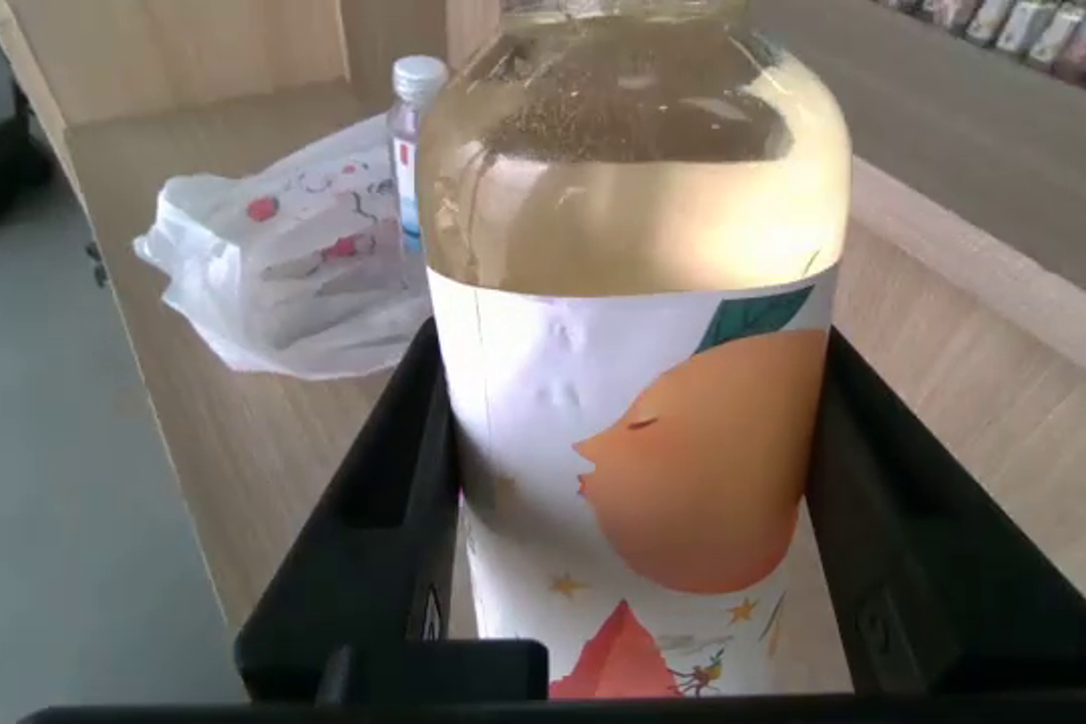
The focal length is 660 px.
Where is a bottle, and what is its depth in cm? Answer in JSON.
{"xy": [634, 342], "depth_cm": 8.2}
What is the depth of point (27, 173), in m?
1.684
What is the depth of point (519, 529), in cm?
9.9
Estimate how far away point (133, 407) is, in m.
1.307
